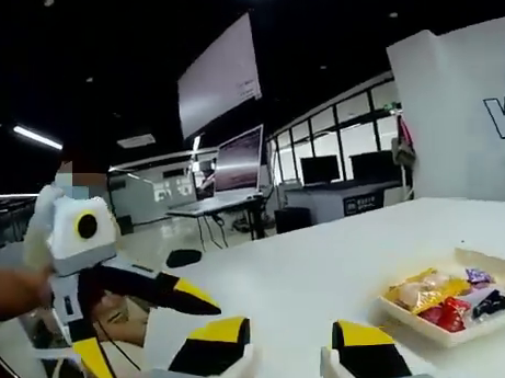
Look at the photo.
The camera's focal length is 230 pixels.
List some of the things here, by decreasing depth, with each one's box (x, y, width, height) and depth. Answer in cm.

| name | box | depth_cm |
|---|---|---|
| black computer monitor | [351, 150, 51, 32] | 334.8 |
| black computer monitor | [300, 156, 40, 29] | 301.7 |
| gray desk | [286, 181, 116, 44] | 237.5 |
| black computer monitor | [215, 125, 48, 67] | 86.7 |
| laptop | [168, 125, 95, 92] | 86.7 |
| large hanging screen | [179, 14, 83, 124] | 70.3 |
| purple candy packet | [466, 267, 28, 17] | 21.9 |
| red snack packet | [417, 306, 26, 18] | 17.6 |
| red snack packet | [436, 298, 35, 35] | 16.2 |

